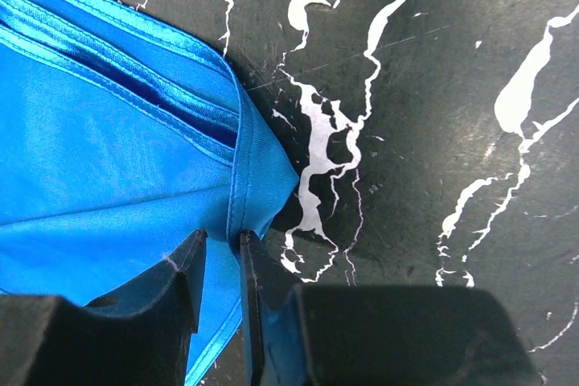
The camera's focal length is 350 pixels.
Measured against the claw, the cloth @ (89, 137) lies left.
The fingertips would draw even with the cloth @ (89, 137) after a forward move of 5.3 centimeters.
